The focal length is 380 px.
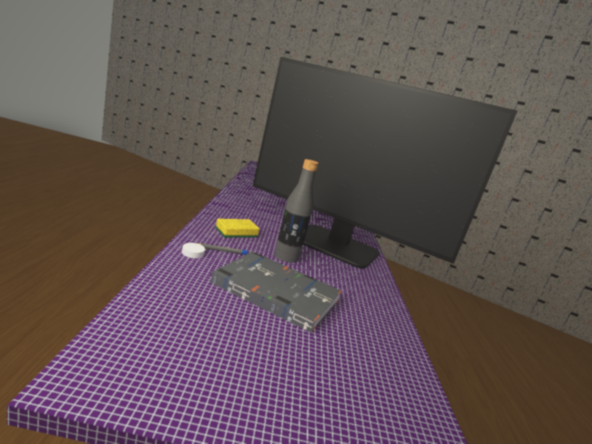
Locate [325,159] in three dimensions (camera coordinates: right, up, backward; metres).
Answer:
(0.079, 0.165, -1.010)

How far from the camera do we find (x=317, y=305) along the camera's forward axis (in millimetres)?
677

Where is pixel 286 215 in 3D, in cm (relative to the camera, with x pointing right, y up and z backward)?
(-2.2, 1.4, -85.2)

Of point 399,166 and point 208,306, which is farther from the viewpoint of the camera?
point 399,166

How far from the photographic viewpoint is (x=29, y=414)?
391 mm

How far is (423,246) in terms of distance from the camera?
36.93 inches

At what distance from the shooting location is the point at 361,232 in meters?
1.22

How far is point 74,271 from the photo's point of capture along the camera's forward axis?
2.28 m

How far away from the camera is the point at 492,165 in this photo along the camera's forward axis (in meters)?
0.84

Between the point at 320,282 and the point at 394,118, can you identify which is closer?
the point at 320,282

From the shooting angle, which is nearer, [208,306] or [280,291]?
[208,306]

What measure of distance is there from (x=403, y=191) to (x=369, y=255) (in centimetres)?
19.5

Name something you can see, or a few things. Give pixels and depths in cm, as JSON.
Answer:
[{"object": "book", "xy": [277, 289], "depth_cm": 69.7}, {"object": "bottle", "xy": [297, 216], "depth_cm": 83.8}, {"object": "cap", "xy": [193, 250], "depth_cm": 78.4}, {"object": "monitor", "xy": [379, 158], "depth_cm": 94.7}]

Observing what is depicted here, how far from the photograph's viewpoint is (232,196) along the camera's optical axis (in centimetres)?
124.6

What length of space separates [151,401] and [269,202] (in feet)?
2.95

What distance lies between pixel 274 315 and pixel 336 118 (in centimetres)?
54.9

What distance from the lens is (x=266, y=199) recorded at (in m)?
1.31

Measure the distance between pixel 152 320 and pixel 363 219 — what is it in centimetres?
59.6
